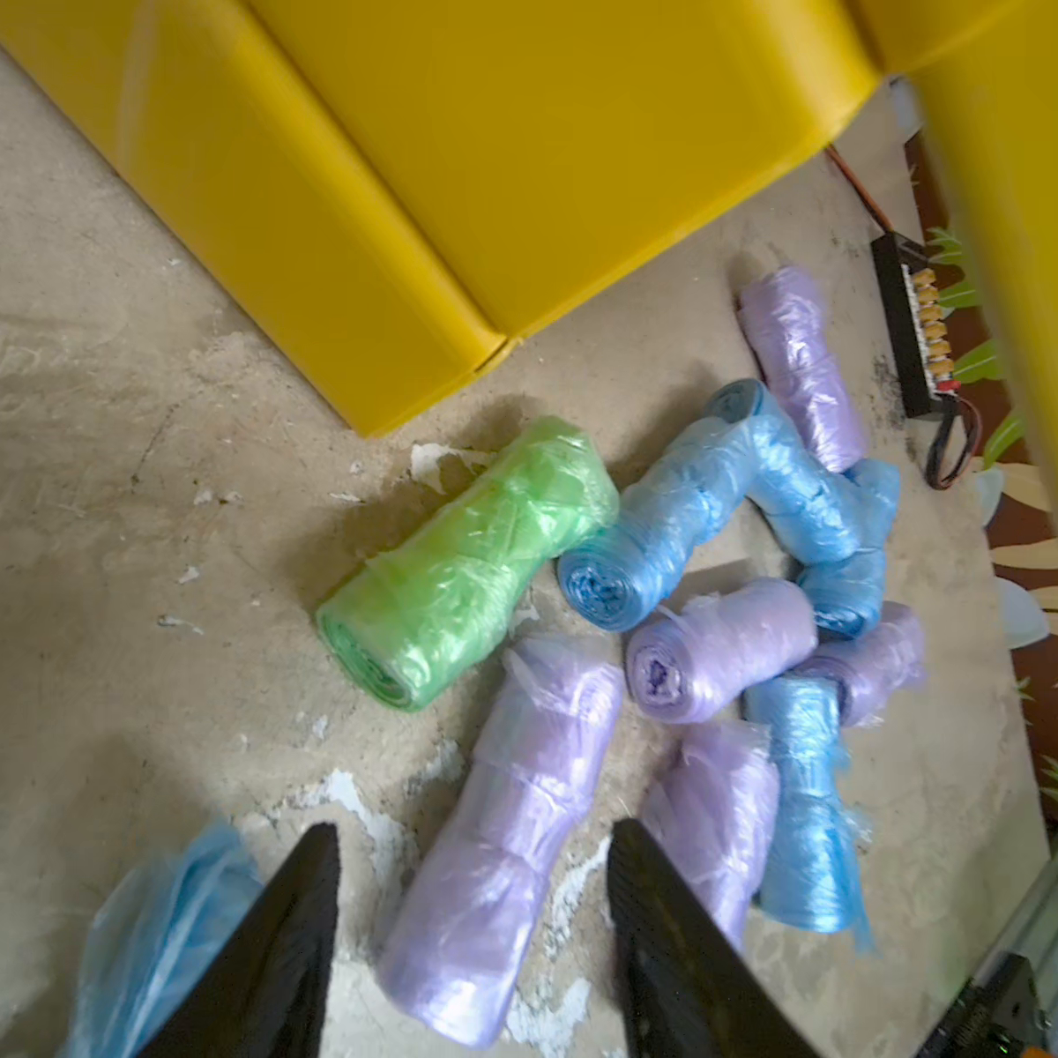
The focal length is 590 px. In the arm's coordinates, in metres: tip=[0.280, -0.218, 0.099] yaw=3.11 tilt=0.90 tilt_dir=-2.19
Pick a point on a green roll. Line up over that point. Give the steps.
Green roll: pixel (420, 614)
Spot straight below the gripper: (300, 780)
Gap right in the picture ≈ 0.017 m
Gap up in the picture ≈ 0.042 m
Picture right, in the arm's axes = (cos(yaw), sin(yaw)) = (cos(3.11), sin(3.11)) = (-1.000, 0.032)
Picture up, in the arm's axes = (-sin(yaw), cos(yaw)) = (-0.032, -1.000)
Move = gap right * picture right + gap up * picture up = 0.017 * (-1.000, 0.032) + 0.042 * (-0.032, -1.000) = (-0.018, -0.041) m
Target = tip + move = (0.280, -0.218) + (-0.018, -0.041) = (0.262, -0.259) m
Length of the move = sqrt((-0.018)^2 + (-0.041)^2) = 0.045 m
Already lined up (within 0.02 m)? 0.045 >= 0.02, so no
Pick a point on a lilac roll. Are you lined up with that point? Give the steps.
Lilac roll: pixel (703, 655)
Spot straight below the gripper: (300, 780)
Gap right in the picture ≈ 0.139 m
Gap up in the picture ≈ 0.034 m
Picture right, in the arm's axes = (cos(yaw), sin(yaw)) = (cos(3.11), sin(3.11)) = (-1.000, 0.032)
Picture up, in the arm's axes = (-sin(yaw), cos(yaw)) = (-0.032, -1.000)
Move = gap right * picture right + gap up * picture up = 0.139 * (-1.000, 0.032) + 0.034 * (-0.032, -1.000) = (-0.140, -0.030) m
Target = tip + move = (0.280, -0.218) + (-0.140, -0.030) = (0.140, -0.248) m
Length of the move = sqrt((-0.140)^2 + (-0.030)^2) = 0.143 m
Lined up (within 0.02 m)? 0.143 >= 0.02, so no
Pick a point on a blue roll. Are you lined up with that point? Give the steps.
Blue roll: pixel (621, 570)
Spot straight below the gripper: (300, 780)
Gap right in the picture ≈ 0.096 m
Gap up in the picture ≈ 0.060 m
Picture right, in the arm's axes = (cos(yaw), sin(yaw)) = (cos(3.11), sin(3.11)) = (-1.000, 0.032)
Picture up, in the arm's axes = (-sin(yaw), cos(yaw)) = (-0.032, -1.000)
Move = gap right * picture right + gap up * picture up = 0.096 * (-1.000, 0.032) + 0.060 * (-0.032, -1.000) = (-0.098, -0.057) m
Target = tip + move = (0.280, -0.218) + (-0.098, -0.057) = (0.182, -0.275) m
Length of the move = sqrt((-0.098)^2 + (-0.057)^2) = 0.113 m
Lined up (within 0.02 m)? 0.113 >= 0.02, so no
